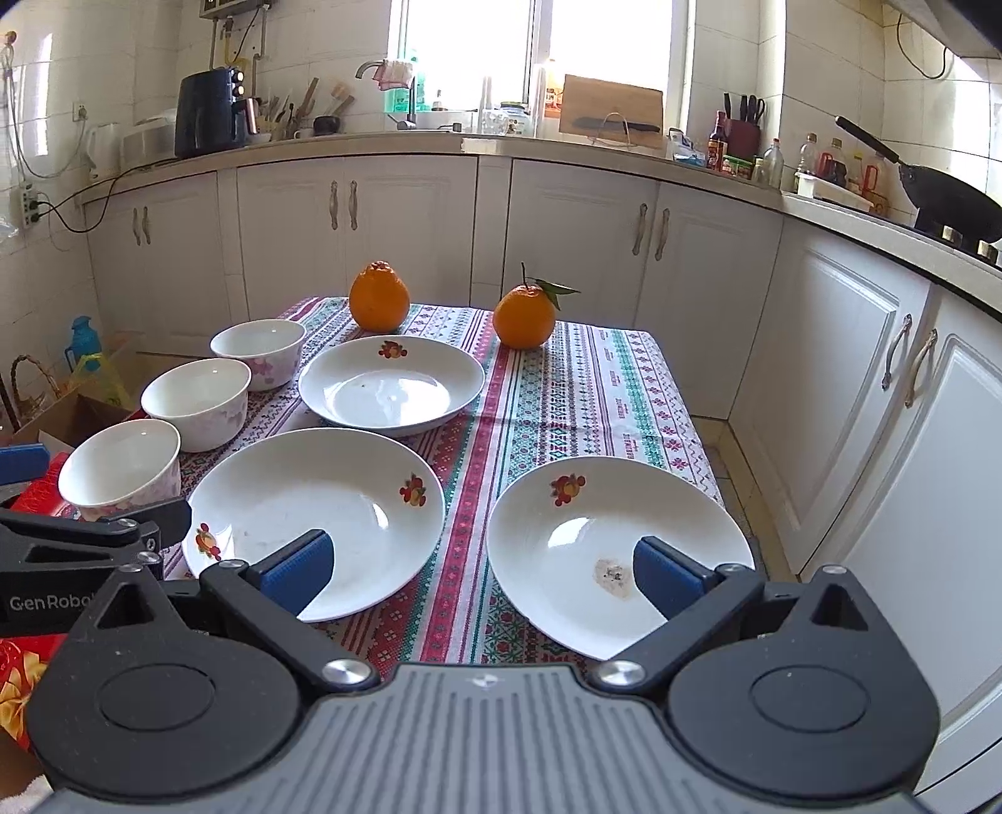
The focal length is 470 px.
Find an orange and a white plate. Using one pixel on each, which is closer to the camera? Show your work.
Orange: pixel (377, 300), depth ≈ 57.3 cm
White plate: pixel (349, 484), depth ≈ 34.6 cm
Comparison: 34.6 < 57.3
Closer to the camera: white plate
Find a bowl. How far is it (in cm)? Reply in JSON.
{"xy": [189, 399], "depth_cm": 38.9}
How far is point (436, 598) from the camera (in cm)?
27.5
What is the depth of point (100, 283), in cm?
135.7
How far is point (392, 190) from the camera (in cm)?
112.3
